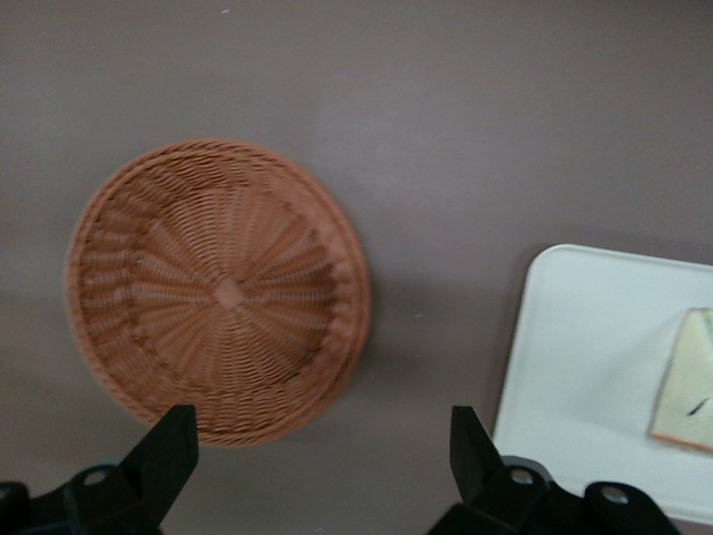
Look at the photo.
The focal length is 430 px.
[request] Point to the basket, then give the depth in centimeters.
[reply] (217, 290), 45 cm
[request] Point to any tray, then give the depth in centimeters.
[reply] (589, 368), 44 cm
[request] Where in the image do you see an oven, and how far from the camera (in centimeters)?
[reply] I can't tell, because I don't see any oven.
